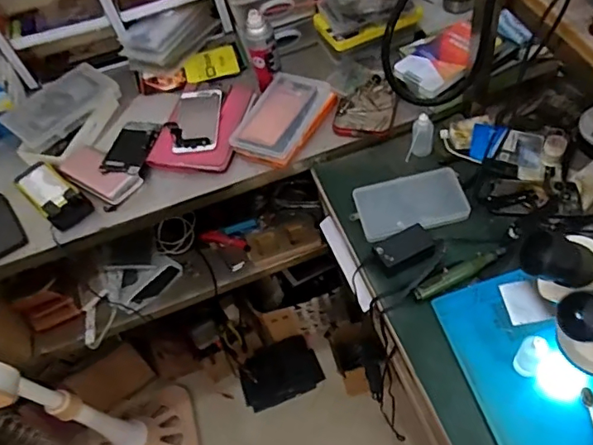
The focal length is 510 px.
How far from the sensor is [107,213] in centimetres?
89.7

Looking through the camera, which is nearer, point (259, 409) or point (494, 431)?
point (494, 431)

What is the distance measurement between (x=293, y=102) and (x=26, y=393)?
750 mm

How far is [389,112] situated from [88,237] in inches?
21.57

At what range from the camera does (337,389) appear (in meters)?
1.405

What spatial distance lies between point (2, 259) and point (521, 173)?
33.26 inches

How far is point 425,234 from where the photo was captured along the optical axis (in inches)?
30.31

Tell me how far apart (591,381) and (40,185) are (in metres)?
0.886

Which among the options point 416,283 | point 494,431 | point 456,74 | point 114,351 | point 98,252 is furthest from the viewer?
point 114,351

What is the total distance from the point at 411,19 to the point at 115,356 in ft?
3.608

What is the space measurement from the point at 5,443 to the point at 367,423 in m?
0.881

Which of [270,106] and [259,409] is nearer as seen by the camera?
[270,106]

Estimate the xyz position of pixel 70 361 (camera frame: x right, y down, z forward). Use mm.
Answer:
(-567, 358, 1368)

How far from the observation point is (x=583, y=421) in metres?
0.584

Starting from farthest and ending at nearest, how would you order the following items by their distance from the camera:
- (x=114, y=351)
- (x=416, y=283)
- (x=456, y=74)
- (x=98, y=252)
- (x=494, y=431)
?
1. (x=114, y=351)
2. (x=98, y=252)
3. (x=456, y=74)
4. (x=416, y=283)
5. (x=494, y=431)

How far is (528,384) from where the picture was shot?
62.6 cm

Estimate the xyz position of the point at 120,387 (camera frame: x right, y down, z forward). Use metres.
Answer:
(-0.462, 0.445, 1.409)

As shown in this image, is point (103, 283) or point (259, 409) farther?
point (259, 409)

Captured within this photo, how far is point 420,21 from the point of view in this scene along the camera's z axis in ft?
3.310

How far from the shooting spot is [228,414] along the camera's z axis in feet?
4.728

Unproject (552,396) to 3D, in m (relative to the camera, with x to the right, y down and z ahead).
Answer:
(0.331, 0.225, 0.611)

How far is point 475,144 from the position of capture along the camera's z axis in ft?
2.798

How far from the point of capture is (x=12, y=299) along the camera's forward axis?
1.010 metres
